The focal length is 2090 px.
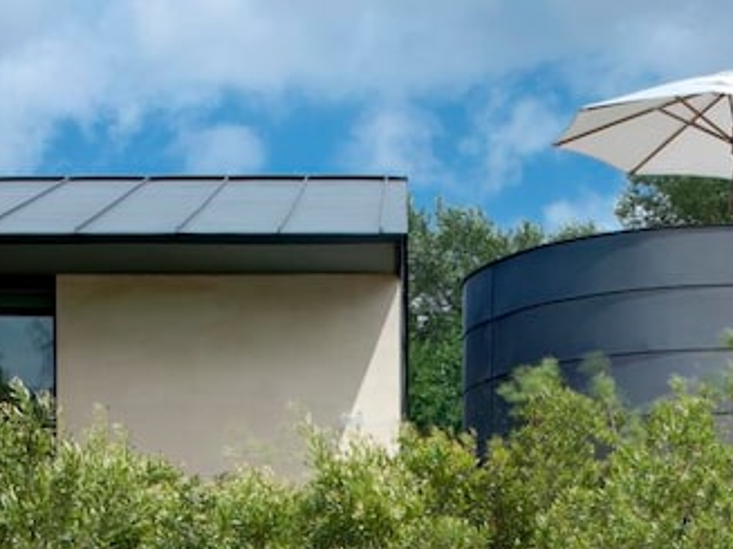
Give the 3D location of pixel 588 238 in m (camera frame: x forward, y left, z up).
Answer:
(17.88, -1.90, 0.31)

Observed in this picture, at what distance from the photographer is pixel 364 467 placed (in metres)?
12.8

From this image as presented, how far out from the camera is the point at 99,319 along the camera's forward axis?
16137 mm

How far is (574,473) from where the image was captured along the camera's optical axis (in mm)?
13497

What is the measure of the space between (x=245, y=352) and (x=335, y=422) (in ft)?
2.87

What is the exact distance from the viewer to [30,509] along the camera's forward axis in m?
11.1

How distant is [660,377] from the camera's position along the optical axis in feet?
57.1

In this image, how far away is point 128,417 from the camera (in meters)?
15.9

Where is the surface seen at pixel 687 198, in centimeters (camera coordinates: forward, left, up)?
(4608, -706, 168)

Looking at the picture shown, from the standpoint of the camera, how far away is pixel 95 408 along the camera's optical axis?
14.5 metres

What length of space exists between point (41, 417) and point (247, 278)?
13.8 ft

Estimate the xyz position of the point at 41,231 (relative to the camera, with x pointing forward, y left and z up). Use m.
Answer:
(15.28, 2.36, 0.31)

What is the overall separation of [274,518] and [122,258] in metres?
3.40

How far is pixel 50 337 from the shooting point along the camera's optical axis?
1629cm

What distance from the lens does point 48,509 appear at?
11210mm

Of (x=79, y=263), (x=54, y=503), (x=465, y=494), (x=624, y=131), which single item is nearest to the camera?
(x=54, y=503)

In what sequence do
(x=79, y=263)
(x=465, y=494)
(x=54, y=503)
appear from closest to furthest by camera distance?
(x=54, y=503) < (x=465, y=494) < (x=79, y=263)

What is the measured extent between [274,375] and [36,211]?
91.3 inches

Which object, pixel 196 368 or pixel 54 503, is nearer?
pixel 54 503

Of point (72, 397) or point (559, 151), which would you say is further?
point (559, 151)

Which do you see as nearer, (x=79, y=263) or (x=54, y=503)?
(x=54, y=503)

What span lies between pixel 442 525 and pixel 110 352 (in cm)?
435

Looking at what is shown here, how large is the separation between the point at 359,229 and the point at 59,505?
14.8ft
